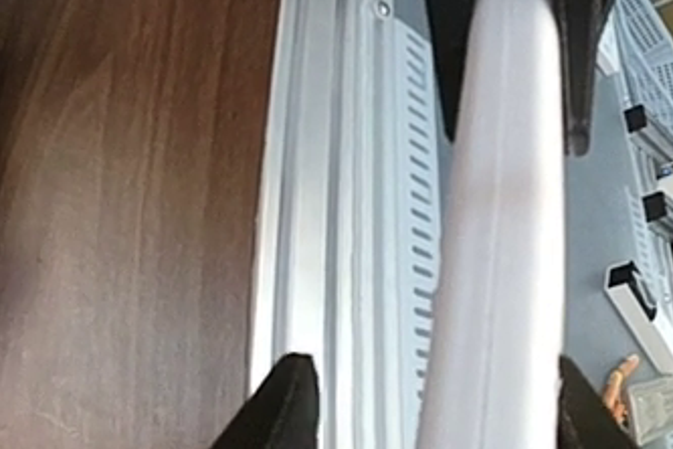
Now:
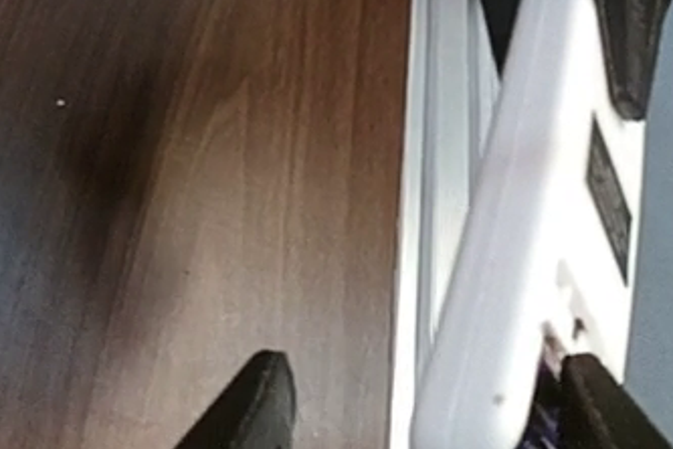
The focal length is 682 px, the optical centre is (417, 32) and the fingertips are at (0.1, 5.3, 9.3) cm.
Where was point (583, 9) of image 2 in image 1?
[547, 34]
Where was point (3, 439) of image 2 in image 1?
out of view
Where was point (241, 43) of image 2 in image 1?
[108, 14]
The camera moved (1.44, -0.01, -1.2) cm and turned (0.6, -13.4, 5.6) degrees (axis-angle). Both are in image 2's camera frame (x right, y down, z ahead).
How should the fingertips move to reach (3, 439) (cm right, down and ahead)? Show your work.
Match in image 1: out of view, so can't triangulate
Depth ≈ 15.6 cm
Right of the camera ≈ -12.7 cm
Down from the camera ≈ 12.4 cm
From the fingertips = (right, down, depth) - fingertips = (-12.7, 12.4, 15.6) - (0.1, 5.3, 9.3) = (-12.8, 7.1, 6.3) cm
Would closing now pinch that exact spot? no
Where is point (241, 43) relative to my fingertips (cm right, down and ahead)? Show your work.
Match in image 1: (108, 14)
Lens distortion: too large to triangulate
Depth ≈ 29.2 cm
Right of the camera ≈ -7.7 cm
Down from the camera ≈ 0.5 cm
From the fingertips = (right, down, depth) - fingertips = (-7.7, 0.5, 29.2) - (0.1, 5.3, 9.3) = (-7.8, -4.8, 19.9) cm
Would closing now pinch that exact spot? no
